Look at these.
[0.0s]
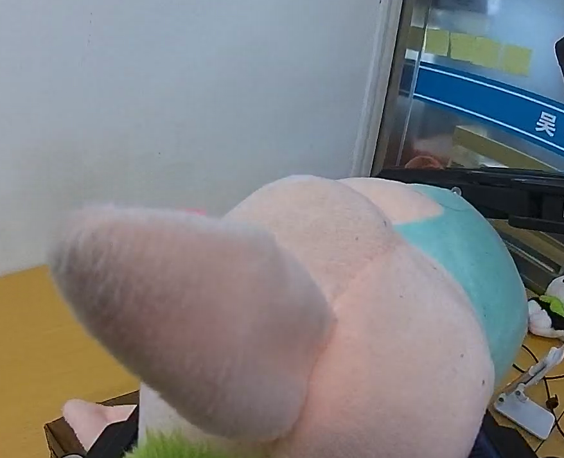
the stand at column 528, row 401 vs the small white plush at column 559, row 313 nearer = The stand
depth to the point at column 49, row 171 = 59.7 centimeters
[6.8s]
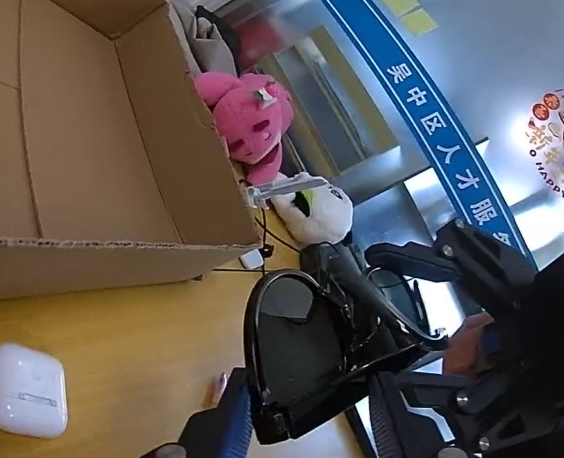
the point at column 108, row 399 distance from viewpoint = 20.7 centimeters
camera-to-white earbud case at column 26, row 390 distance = 14.3 centimeters
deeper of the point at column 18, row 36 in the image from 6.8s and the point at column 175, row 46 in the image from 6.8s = The point at column 175, row 46 in the image from 6.8s
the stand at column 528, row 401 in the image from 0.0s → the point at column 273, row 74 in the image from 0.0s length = 76.0 centimeters
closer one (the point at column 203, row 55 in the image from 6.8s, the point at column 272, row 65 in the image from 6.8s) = The point at column 203, row 55 in the image from 6.8s
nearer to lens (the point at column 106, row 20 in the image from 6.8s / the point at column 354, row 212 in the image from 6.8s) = The point at column 106, row 20 in the image from 6.8s
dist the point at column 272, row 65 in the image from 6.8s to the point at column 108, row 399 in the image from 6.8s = 86.9 centimeters
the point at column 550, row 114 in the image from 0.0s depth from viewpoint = 66.5 centimeters
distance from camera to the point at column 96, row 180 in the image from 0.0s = 67.2 centimeters
